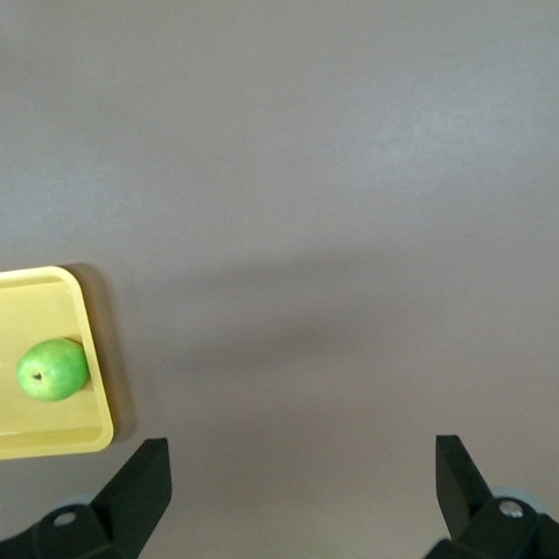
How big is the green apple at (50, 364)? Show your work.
Physical span ≈ 7.8 cm
Edges: (44, 341), (59, 399)
Span in the image = √((59 − 44)² + (399 − 341)²) = 60 px
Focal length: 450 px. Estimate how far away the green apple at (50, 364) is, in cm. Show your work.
Depth = focal length × physical span / span in the image = 450 × 7.8 / 60 = 58.5 cm
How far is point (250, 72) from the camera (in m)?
0.537
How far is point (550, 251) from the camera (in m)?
0.550
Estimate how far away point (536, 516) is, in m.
0.102
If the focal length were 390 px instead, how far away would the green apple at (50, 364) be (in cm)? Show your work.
Depth = focal length × physical span / span in the image = 390 × 7.8 / 60 = 50.7 cm
